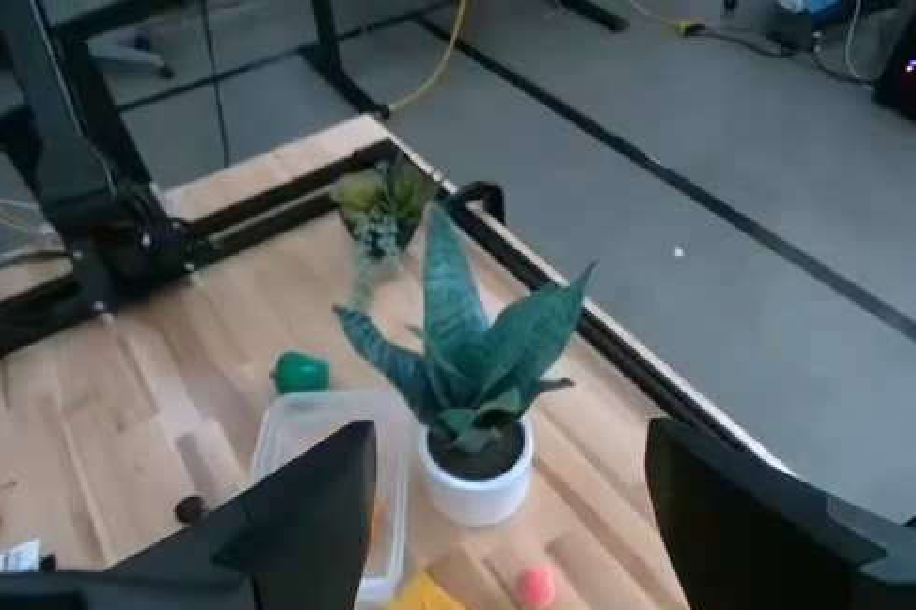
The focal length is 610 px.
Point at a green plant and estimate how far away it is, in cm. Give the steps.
Location: (384, 194)
Opposite edges: (341, 213), (407, 246)
Size in the image = sqrt((407 - 341)**2 + (246 - 213)**2) = 74 px
Physical size ~ 8.6 cm
Distance from the camera = focal length * physical size / size in the image = 610 * 8.6 / 74 = 70.9 cm
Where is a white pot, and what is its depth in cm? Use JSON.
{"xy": [476, 501], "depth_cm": 49.0}
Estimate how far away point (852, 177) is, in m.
2.229
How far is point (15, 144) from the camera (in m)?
0.906
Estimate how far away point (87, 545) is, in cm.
52.7
